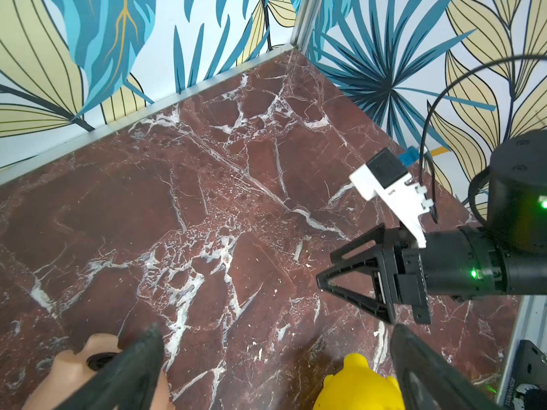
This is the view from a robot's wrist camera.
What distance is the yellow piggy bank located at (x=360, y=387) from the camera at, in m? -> 0.240 metres
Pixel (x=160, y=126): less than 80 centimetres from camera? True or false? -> True
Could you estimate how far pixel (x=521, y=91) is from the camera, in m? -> 0.393 metres
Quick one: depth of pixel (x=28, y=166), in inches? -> 13.3 inches
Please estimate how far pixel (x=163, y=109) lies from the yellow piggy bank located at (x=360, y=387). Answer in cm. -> 48.7 centimetres
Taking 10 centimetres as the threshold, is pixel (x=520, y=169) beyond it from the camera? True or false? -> True
